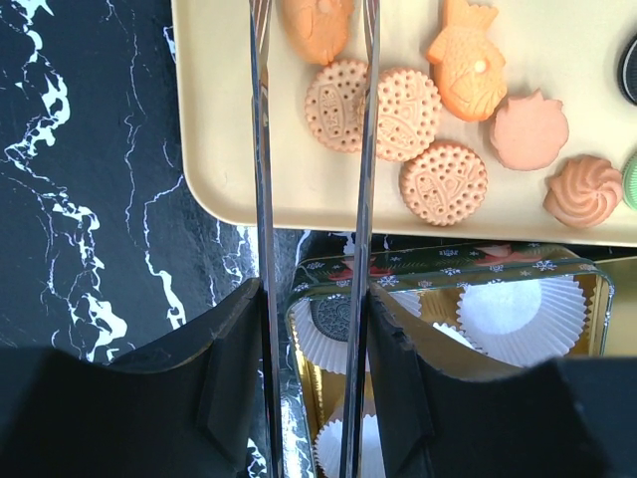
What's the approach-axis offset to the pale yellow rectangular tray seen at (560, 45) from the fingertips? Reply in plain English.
It's 0.130 m.
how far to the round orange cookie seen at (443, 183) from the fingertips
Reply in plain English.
Around 0.114 m, I'd say.
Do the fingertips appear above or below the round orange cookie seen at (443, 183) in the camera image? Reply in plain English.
In the camera image, the fingertips are below the round orange cookie seen at (443, 183).
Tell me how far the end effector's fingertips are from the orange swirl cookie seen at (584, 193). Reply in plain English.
0.171 m in a straight line.
